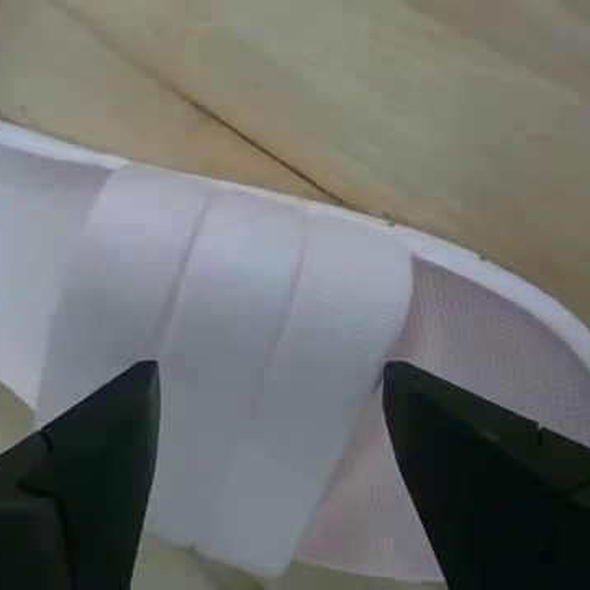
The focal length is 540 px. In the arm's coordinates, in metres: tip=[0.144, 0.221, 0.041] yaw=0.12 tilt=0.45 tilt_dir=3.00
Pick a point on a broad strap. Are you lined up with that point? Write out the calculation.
Broad strap: pixel (238, 312)
Where the gripper would land: (310, 359)
Offset right in the image ≈ -0.017 m
Offset up in the image ≈ 0.010 m
Image right, in the arm's axes = (cos(yaw), sin(yaw)) = (cos(0.12), sin(0.12)) = (0.993, 0.120)
Image up, in the arm's axes = (-sin(yaw), cos(yaw)) = (-0.120, 0.993)
Move = offset right × image right + offset up × image up = -0.017 × (0.993, 0.120) + 0.010 × (-0.120, 0.993) = (-0.018, 0.008) m
Target = tip + move = (0.144, 0.221) + (-0.018, 0.008) = (0.126, 0.229) m
Distance to move = √((-0.018)² + 0.008²) = 0.01970 m
Lined up (within 0.02 m)? 0.01970 < 0.02, so yes
